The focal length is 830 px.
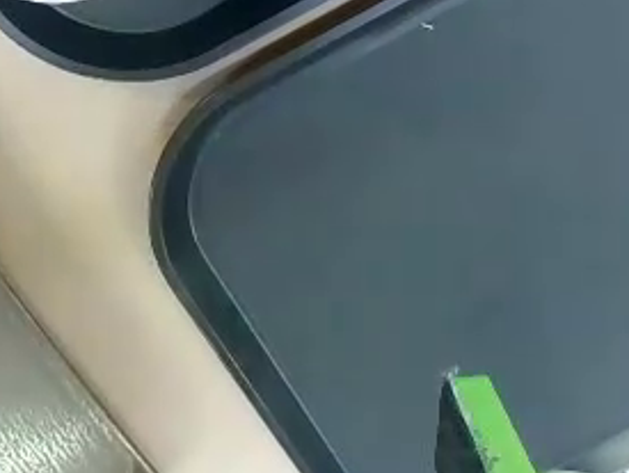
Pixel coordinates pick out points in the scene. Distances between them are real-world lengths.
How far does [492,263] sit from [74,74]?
178mm

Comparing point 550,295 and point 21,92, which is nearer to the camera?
point 21,92

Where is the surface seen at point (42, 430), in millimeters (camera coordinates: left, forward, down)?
(116, 342, 87)

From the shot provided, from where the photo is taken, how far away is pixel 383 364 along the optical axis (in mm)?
346

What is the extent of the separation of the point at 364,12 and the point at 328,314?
0.121m

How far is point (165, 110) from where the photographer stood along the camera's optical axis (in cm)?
28.5

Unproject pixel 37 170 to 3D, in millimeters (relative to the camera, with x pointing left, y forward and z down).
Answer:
(100, 289, -23)

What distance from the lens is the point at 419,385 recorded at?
0.354m

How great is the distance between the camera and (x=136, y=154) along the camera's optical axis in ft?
0.954

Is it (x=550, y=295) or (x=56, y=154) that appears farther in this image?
(x=550, y=295)

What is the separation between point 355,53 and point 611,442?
24.1 centimetres

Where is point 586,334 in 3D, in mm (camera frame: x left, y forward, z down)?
(-121, 356, 45)

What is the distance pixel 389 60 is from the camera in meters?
0.285

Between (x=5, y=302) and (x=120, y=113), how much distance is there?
92mm

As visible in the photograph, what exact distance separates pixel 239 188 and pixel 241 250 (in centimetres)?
2.6

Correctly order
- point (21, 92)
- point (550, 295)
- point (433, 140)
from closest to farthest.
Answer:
point (21, 92), point (433, 140), point (550, 295)

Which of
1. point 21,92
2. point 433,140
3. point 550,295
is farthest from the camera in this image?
point 550,295

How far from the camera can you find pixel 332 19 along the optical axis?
0.911ft

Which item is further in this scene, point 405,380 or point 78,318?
point 405,380

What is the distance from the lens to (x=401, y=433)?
1.200 feet

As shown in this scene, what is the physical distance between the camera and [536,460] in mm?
389

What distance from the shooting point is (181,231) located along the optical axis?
0.303 m

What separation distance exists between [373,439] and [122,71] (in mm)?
199
